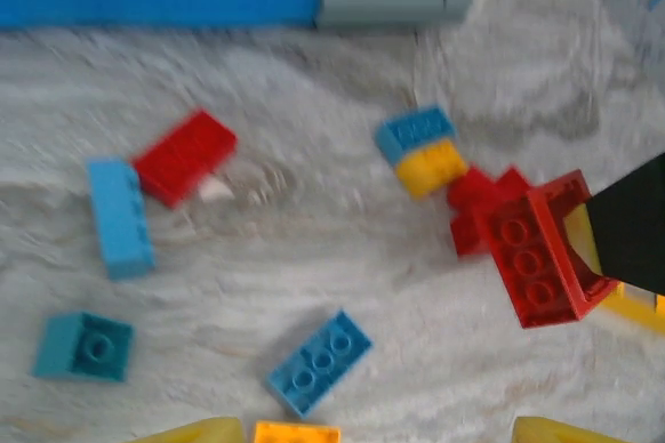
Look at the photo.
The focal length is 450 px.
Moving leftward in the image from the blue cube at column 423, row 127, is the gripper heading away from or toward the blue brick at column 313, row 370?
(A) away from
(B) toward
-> (B)
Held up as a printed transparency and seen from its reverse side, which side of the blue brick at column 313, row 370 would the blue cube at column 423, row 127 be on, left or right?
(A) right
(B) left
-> (B)
